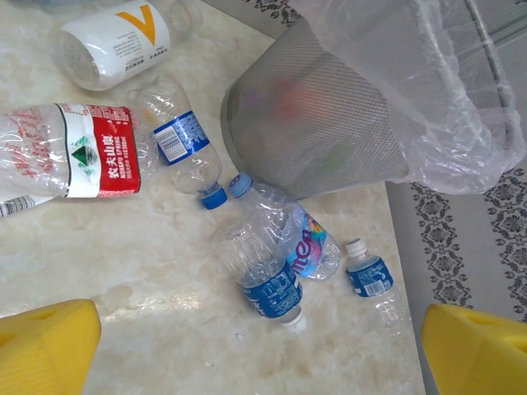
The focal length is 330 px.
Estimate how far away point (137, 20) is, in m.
0.328
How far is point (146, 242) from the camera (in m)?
0.348
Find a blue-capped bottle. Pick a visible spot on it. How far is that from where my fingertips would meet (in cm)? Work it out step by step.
Where the fingertips would meet: at (260, 318), depth: about 9.4 cm
Blue-capped bottle: at (160, 104), depth: about 33.7 cm
Ahead = object depth - fingertip depth = 33.7 - 9.4 = 24.3 cm
Right of the fingertips: about -10.3 cm
Down from the fingertips: about -13.4 cm
Straight-line distance = sqrt(ahead^2 + right^2 + down^2) = sqrt(24.3^2 + (-10.3)^2 + (-13.4)^2) = 29.6 cm
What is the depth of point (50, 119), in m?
0.256
